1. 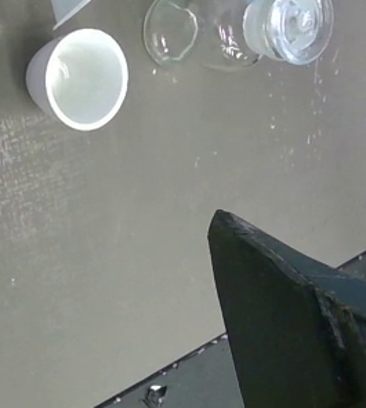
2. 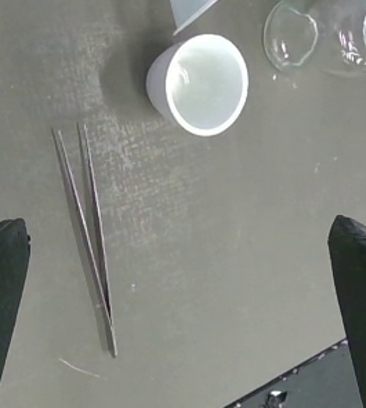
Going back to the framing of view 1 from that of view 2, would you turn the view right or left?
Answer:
Right.
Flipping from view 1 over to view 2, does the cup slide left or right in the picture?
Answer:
Right.
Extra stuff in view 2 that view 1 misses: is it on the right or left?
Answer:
Left.
